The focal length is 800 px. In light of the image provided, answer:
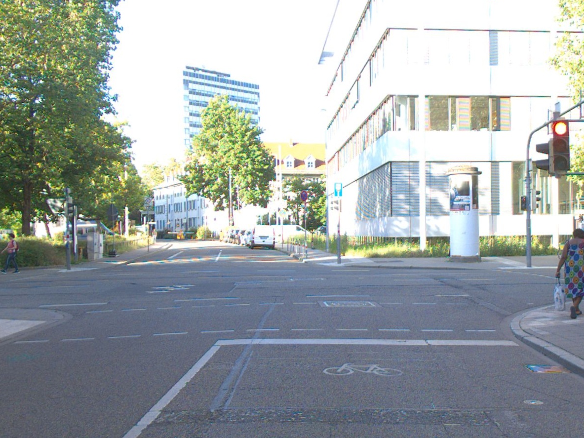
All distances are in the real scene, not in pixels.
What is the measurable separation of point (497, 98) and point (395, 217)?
30.5 ft

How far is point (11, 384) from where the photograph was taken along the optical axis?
9129 millimetres

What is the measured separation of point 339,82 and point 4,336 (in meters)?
67.2

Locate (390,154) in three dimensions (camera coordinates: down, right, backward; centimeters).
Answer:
(-360, 582, -4670)

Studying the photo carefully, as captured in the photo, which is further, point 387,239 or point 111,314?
point 387,239

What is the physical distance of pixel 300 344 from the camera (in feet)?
36.0

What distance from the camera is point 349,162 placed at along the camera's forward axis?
71.7m

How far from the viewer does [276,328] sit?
495 inches

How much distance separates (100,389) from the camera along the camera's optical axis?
27.6 ft

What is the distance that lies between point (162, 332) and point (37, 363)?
2.69m

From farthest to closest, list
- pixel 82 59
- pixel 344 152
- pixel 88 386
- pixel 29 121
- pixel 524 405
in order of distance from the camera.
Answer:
pixel 344 152, pixel 29 121, pixel 82 59, pixel 88 386, pixel 524 405

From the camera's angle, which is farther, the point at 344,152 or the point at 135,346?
the point at 344,152

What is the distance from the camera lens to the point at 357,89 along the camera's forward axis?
63474 millimetres

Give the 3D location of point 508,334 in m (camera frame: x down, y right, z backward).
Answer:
(1.71, 3.36, -12.09)

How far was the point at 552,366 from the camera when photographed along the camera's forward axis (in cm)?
921

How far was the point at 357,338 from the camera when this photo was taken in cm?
1147

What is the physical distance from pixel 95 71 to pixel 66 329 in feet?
82.9

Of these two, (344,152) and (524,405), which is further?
(344,152)

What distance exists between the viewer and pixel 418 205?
4682cm

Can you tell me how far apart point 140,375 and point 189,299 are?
945 cm

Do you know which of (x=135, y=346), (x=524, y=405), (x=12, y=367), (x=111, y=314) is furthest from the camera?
(x=111, y=314)

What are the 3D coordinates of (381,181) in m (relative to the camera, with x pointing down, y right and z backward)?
(-2.30, 5.76, -51.13)

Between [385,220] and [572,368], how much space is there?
3905 centimetres
